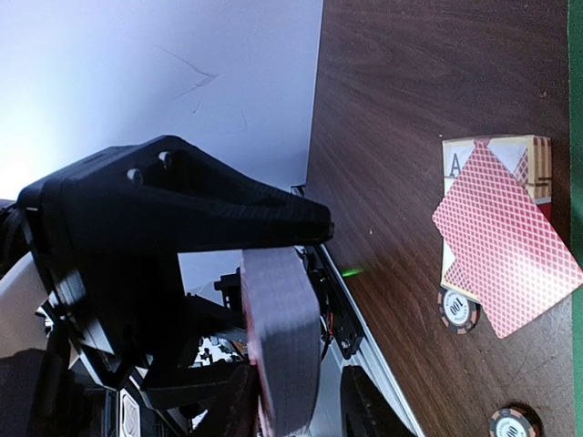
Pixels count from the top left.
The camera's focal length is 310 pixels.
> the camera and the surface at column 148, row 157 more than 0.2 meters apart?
no
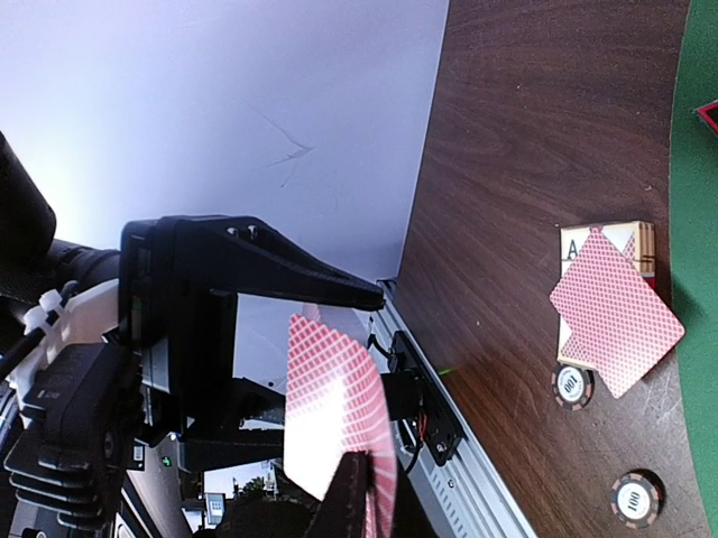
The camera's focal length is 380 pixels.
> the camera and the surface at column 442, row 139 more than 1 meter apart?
no
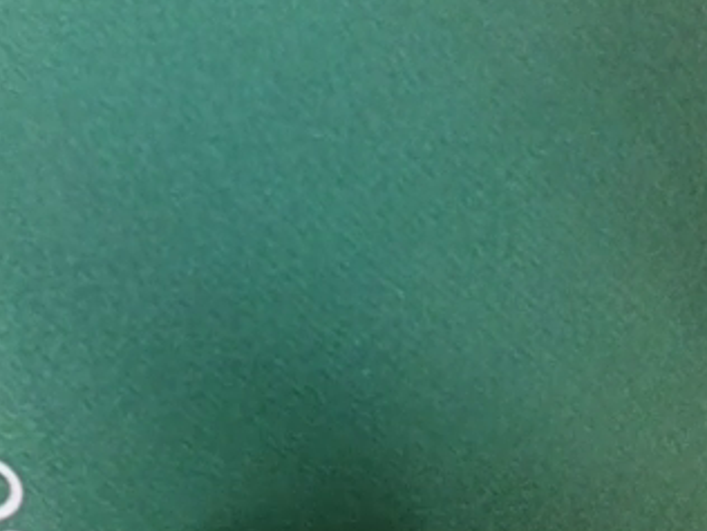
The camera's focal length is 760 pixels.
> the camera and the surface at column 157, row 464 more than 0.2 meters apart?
no
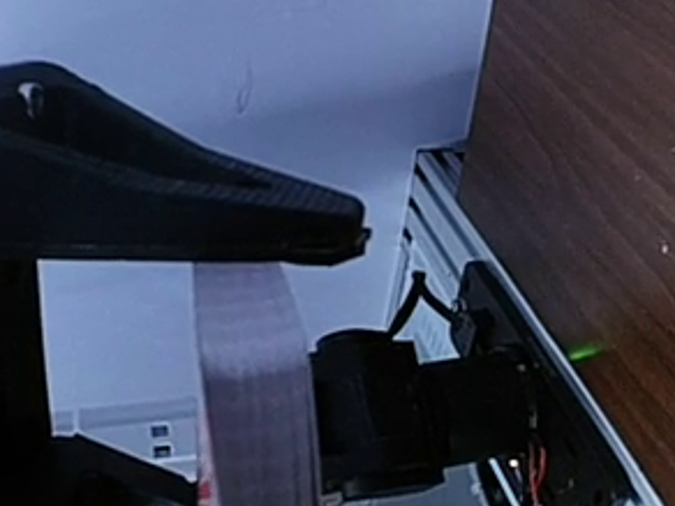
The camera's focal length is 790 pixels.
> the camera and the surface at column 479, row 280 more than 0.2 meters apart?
yes
